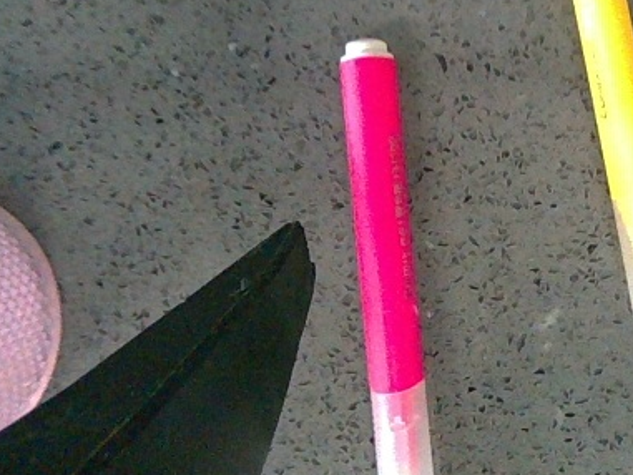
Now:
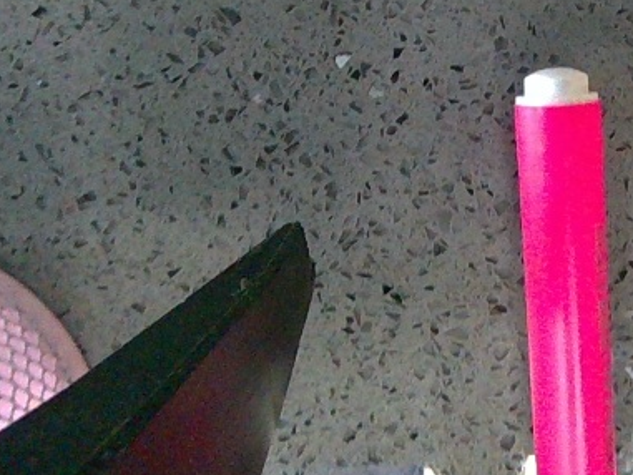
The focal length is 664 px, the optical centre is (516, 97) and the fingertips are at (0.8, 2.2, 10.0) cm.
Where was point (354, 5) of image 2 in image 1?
[240, 10]
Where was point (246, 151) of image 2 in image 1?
[167, 108]
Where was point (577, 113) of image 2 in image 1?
[379, 64]
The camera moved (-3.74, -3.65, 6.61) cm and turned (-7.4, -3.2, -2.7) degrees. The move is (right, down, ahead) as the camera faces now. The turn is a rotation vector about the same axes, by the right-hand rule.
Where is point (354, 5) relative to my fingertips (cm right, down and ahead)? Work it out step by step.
Same point in image 1: (240, 10)
Lens distortion: small
With the camera's turn undone = (240, 10) rotated by (7.4, 3.2, 2.7) degrees = (282, -89)
Shift in y = -89 - 5 = -94 px
Pixels from centre = -89 - 97 = -186 px
Depth = (focal length × move down - pixels from centre × move ahead) / shift = (664 × (-3.65) - (-186) × 6.61) / (-94) = (-2423.6 - (-1229.46)) / (-94) = -1194.14 / (-94) = 12.7 cm
Right of the camera = (x - centre x) × depth / focal length = (354 - 516) × 12.7 / 664 = -3.1 cm
Down from the camera = (y - centre y) × depth / focal length = (5 - 97) × 12.7 / 664 = -1.8 cm
From the fingertips = (right, down, depth) - fingertips = (-3.1, -1.8, 12.7) - (0.8, 2.2, 10.0) = (-3.9, -4.0, 2.7) cm
Would the fingertips close on that exact spot? no
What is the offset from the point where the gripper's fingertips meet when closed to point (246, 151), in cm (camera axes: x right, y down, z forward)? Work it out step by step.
Same point in image 1: (167, 108)
Lens distortion: small
With the camera's turn undone = (167, 108) rotated by (7.4, 3.2, 2.7) degrees = (212, 7)
Shift in y = 7 - 151 = -144 px
Pixels from centre = 7 - 97 = -90 px
Depth = (focal length × move down - pixels from centre × move ahead) / shift = (664 × (-3.65) - (-90) × 6.61) / (-144) = (-2423.6 - (-594.9)) / (-144) = -1828.7 / (-144) = 12.7 cm
Right of the camera = (x - centre x) × depth / focal length = (246 - 516) × 12.7 / 664 = -5.2 cm
Down from the camera = (y - centre y) × depth / focal length = (151 - 97) × 12.7 / 664 = 1.0 cm
From the fingertips = (right, down, depth) - fingertips = (-5.2, 1.0, 12.7) - (0.8, 2.2, 10.0) = (-6.0, -1.2, 2.7) cm
Would the fingertips close on that exact spot? no
